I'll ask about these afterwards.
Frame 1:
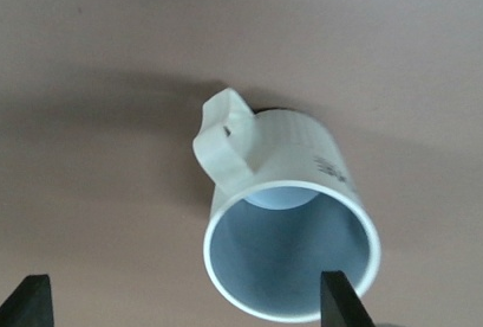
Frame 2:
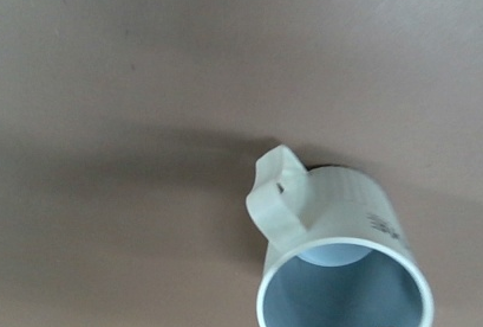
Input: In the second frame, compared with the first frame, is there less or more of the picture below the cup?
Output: less
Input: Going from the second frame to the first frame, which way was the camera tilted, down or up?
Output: down
